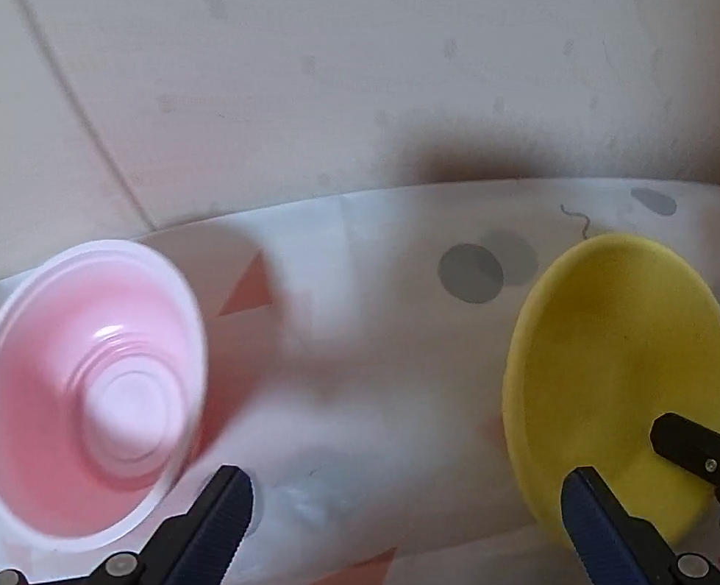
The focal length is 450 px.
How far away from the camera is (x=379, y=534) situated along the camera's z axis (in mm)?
151

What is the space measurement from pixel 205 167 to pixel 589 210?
20.3 cm

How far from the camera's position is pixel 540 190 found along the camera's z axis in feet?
0.763

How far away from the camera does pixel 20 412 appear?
0.155 m

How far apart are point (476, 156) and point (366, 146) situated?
6.1 centimetres

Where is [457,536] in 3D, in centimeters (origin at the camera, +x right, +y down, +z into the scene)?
(3.6, 9.1, 15.0)

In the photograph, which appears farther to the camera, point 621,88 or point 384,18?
point 621,88

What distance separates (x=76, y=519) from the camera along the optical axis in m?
0.131

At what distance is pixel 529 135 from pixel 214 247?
0.173m

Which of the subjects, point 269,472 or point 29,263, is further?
point 29,263

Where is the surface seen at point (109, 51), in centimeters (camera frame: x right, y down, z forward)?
(-10.1, -9.8, 14.2)

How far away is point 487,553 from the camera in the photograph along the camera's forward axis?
0.146 m

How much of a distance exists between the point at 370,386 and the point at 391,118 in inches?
4.89

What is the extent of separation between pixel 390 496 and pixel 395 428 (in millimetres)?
27

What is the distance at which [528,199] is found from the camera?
9.02 inches

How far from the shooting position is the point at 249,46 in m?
0.160

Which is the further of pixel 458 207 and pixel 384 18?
pixel 458 207

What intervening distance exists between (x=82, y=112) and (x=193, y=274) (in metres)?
0.097

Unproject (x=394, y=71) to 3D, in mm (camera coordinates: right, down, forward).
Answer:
(13, -98, 182)

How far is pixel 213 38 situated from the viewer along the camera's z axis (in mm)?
152

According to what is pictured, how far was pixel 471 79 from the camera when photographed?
19.0 centimetres
